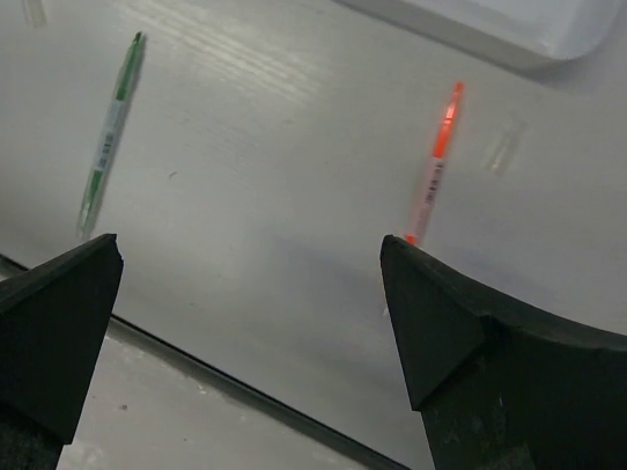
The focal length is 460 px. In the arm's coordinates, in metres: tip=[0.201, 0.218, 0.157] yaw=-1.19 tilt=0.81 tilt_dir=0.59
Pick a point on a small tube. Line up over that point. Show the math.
Small tube: pixel (34, 12)
Going straight down, the gripper lands at: (306, 202)
Error right in the picture ≈ -0.182 m
Error up in the picture ≈ 0.124 m
Picture right, in the arm's axes = (cos(yaw), sin(yaw)) = (cos(-1.19), sin(-1.19)) = (0.372, -0.928)
Picture up, in the arm's axes = (-sin(yaw), cos(yaw)) = (0.928, 0.372)
Move = error right · picture right + error up · picture up = -0.182 · (0.372, -0.928) + 0.124 · (0.928, 0.372) = (0.047, 0.215) m
Goal = tip + move = (0.201, 0.218) + (0.047, 0.215) = (0.248, 0.433) m
Distance to move = √(0.047² + 0.215²) = 0.220 m
Already lined up (within 0.02 m)? 0.220 ≥ 0.02, so no
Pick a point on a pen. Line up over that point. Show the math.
Pen: pixel (130, 71)
Going straight down, the gripper lands at: (306, 202)
Error right in the picture ≈ -0.114 m
Error up in the picture ≈ 0.083 m
Picture right, in the arm's axes = (cos(yaw), sin(yaw)) = (cos(-1.19), sin(-1.19)) = (0.372, -0.928)
Picture up, in the arm's axes = (-sin(yaw), cos(yaw)) = (0.928, 0.372)
Move = error right · picture right + error up · picture up = -0.114 · (0.372, -0.928) + 0.083 · (0.928, 0.372) = (0.035, 0.137) m
Goal = tip + move = (0.201, 0.218) + (0.035, 0.137) = (0.236, 0.355) m
Distance to move = √(0.035² + 0.137²) = 0.141 m
Already lined up (within 0.02 m)? 0.141 ≥ 0.02, so no
